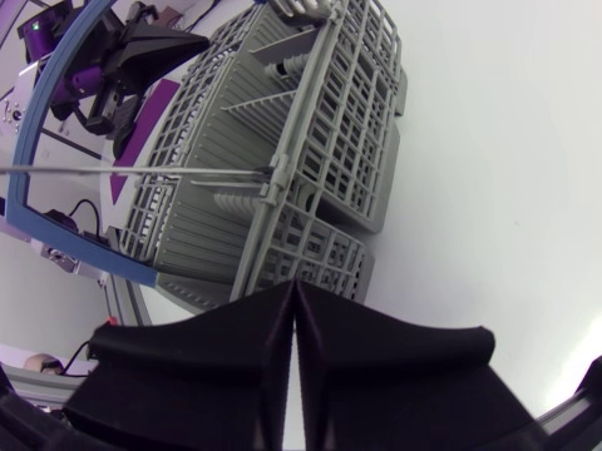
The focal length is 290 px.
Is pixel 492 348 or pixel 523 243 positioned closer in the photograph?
pixel 492 348

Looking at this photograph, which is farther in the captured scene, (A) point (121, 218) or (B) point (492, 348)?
(A) point (121, 218)

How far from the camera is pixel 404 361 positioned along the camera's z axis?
0.132 feet

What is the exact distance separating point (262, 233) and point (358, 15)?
0.519ft

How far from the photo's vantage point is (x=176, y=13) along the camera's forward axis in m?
1.594

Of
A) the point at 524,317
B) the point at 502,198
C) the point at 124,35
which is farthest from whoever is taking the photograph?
the point at 124,35

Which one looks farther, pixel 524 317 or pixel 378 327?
pixel 524 317

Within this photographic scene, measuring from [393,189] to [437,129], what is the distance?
0.060 metres

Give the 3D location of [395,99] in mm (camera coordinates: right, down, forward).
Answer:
(73, -95, 194)

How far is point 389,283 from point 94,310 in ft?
5.611

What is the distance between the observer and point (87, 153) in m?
2.138

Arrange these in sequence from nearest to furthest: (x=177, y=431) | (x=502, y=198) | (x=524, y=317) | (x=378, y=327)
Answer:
(x=177, y=431)
(x=378, y=327)
(x=524, y=317)
(x=502, y=198)

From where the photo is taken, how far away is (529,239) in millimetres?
136

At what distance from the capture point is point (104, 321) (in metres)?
1.273

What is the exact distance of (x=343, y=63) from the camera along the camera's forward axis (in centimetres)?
14.5

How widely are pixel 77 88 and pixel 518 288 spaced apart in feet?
1.323

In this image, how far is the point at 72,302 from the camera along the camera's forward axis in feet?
3.843

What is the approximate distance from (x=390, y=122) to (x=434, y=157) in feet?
0.137

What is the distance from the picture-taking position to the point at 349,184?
15.4 cm

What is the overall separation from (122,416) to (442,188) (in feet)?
0.670

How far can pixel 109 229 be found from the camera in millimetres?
478

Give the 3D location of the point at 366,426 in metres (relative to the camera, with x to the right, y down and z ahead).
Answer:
(0.010, 0.030, 0.033)

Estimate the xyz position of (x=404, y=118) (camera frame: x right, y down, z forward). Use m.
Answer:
(0.086, -0.088, 0.213)
